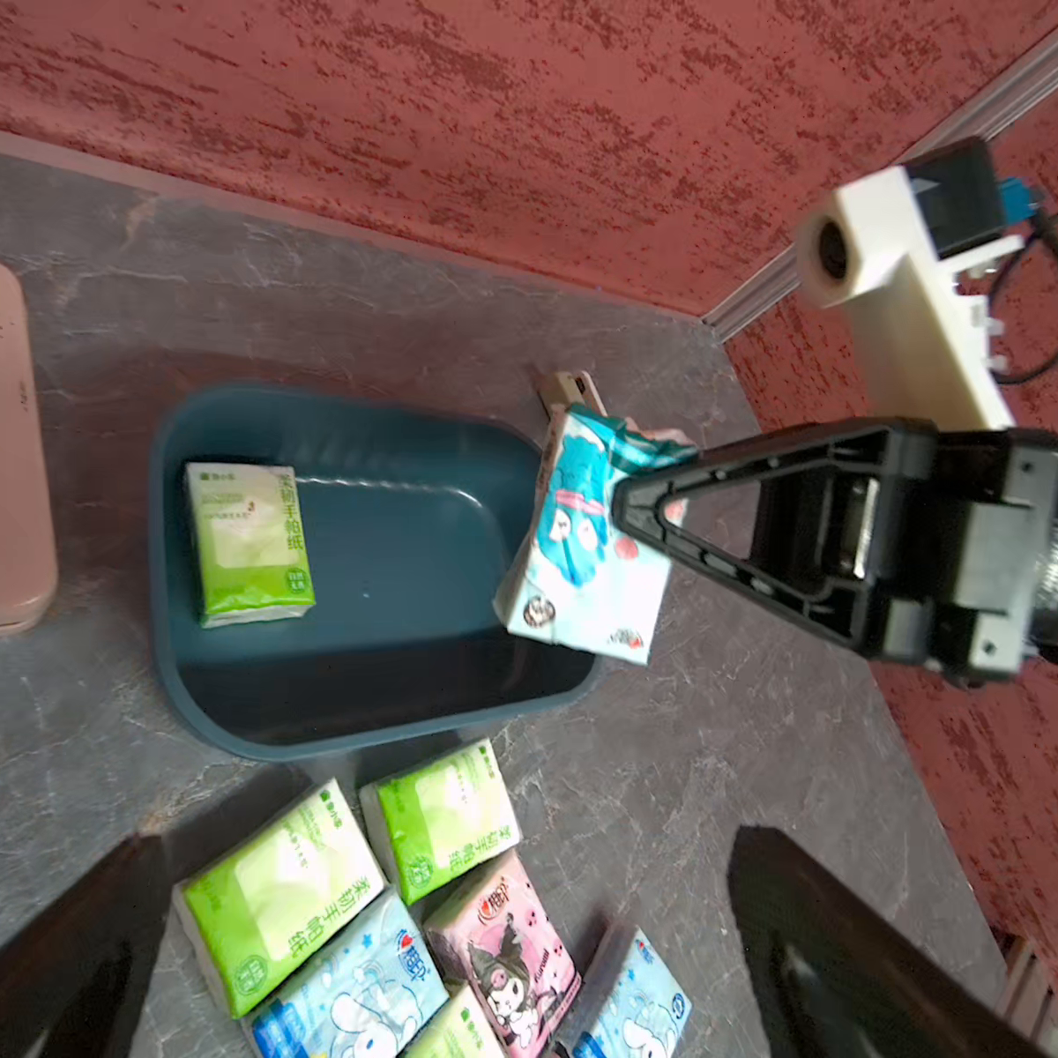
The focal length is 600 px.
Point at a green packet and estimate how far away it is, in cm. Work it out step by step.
Location: (266, 905)
Edges: (243, 843), (317, 949)
Apparent span = sqrt((317 - 243)^2 + (949 - 843)^2) = 129 px
Real span: about 5.1 cm
Depth = focal length * real span / apparent span = 600 * 5.1 / 129 = 23.7 cm
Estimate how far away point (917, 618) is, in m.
0.170
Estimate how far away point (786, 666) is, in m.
0.569
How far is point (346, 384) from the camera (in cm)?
40.4
